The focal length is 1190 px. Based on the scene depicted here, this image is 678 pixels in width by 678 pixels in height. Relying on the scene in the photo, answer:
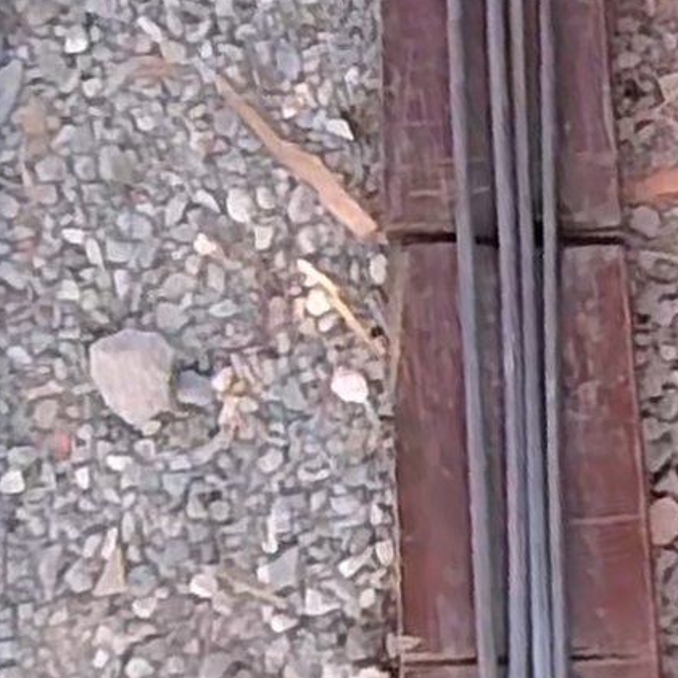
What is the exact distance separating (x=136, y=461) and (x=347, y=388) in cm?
8.5

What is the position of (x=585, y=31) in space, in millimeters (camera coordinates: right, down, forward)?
(97, -122, 454)

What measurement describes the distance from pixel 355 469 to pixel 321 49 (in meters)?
0.172

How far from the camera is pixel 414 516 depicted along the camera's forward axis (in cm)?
44.0

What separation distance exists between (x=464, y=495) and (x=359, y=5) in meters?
0.207

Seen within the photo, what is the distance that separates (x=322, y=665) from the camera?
458 millimetres

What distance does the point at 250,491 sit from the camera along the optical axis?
466 millimetres

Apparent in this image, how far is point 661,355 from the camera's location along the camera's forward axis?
0.458m

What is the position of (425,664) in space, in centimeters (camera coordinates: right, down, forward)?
(3.2, 11.3, 43.1)

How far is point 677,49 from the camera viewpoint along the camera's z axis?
47.5cm

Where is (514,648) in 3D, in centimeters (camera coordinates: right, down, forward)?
(6.3, 10.8, 42.8)

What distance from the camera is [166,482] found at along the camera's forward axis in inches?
18.50

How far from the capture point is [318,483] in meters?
0.464

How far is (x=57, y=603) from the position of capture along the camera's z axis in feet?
1.529

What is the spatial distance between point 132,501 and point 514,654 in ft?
0.507

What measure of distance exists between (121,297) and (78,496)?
0.254 ft

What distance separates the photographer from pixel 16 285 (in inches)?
18.95
